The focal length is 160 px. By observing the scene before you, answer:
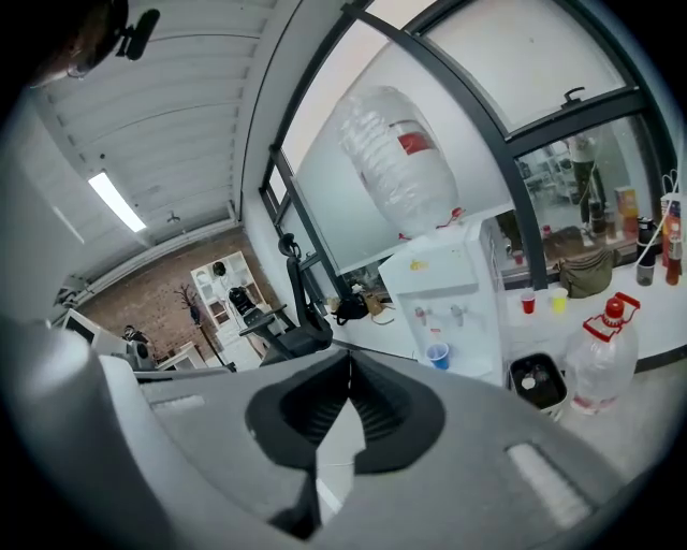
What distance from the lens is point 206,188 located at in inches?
74.87

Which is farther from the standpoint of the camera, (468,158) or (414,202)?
(468,158)

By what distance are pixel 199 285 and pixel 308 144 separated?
2.802 meters

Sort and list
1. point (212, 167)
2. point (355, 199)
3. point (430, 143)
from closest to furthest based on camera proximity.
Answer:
1. point (430, 143)
2. point (355, 199)
3. point (212, 167)

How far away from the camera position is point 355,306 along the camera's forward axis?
4.501 ft

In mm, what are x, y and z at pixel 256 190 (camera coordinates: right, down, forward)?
(-1548, -1397, 2391)

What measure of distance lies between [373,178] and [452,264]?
0.317m

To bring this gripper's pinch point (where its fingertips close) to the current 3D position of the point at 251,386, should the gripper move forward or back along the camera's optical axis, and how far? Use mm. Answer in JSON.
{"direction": "back", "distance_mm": 60}

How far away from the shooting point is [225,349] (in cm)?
204.4

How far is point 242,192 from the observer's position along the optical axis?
91.70 inches

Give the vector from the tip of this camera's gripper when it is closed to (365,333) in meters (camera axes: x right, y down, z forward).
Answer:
(0.161, 0.454, 1.196)

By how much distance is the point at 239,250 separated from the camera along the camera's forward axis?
9.310 feet

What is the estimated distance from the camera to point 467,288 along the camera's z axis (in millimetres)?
355

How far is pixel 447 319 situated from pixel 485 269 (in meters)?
0.210

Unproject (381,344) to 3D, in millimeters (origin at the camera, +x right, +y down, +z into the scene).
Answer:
(269, 558, 1193)

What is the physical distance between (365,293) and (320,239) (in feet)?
2.664

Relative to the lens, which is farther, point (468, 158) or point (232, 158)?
point (232, 158)

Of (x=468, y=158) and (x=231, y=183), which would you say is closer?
(x=468, y=158)

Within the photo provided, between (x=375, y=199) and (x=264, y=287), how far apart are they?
3047 mm

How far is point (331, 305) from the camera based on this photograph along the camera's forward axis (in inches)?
73.49

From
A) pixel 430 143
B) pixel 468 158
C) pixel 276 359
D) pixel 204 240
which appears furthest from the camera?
pixel 204 240

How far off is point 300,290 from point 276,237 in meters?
1.757

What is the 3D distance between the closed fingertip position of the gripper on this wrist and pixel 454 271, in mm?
344

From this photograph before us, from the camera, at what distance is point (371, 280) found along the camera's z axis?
167.9cm

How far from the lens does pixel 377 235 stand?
1252mm

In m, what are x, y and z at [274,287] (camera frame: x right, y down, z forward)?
(-1.398, 0.282, 2.969)

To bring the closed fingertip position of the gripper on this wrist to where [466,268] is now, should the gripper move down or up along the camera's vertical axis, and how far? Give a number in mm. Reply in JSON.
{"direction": "up", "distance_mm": 63}
